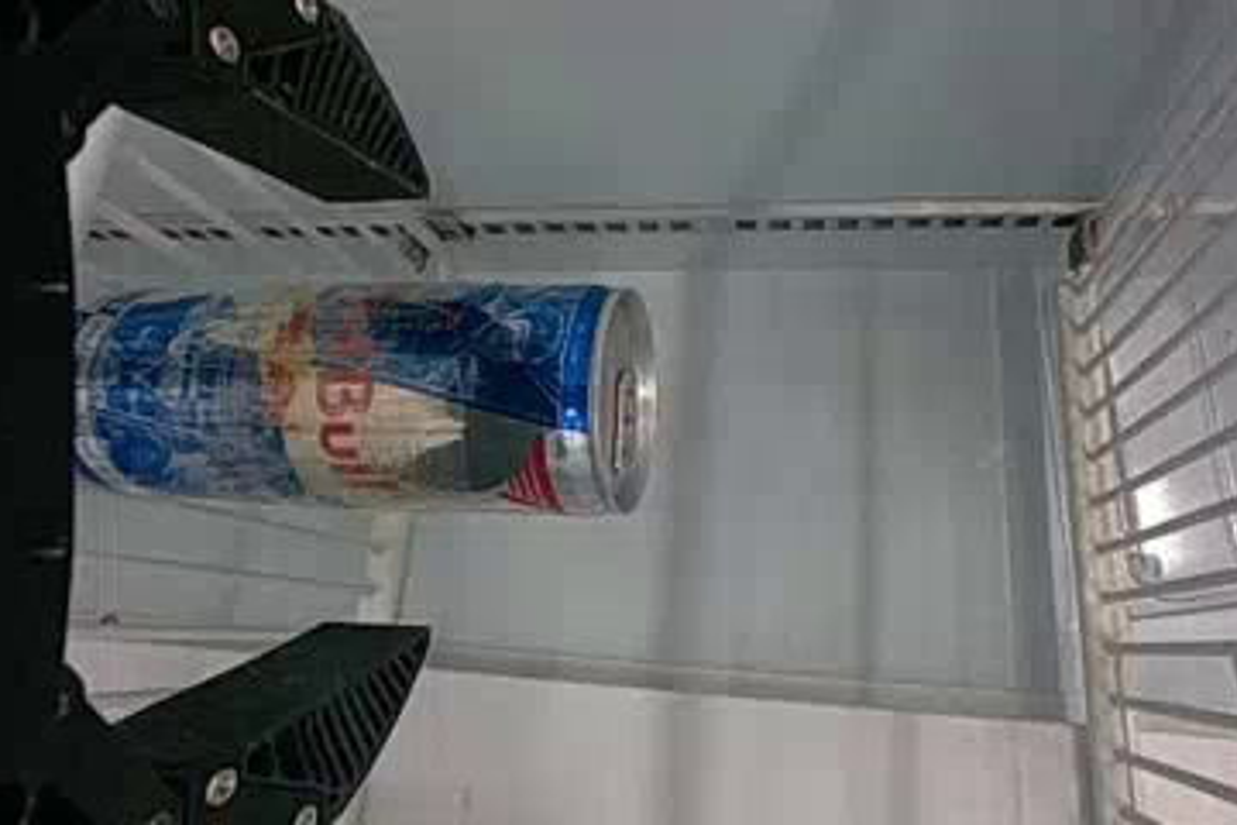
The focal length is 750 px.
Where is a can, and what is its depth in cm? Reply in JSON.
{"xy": [400, 397], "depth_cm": 15.1}
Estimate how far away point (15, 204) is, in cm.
7.3
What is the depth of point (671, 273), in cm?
35.2
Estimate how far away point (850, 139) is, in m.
0.26
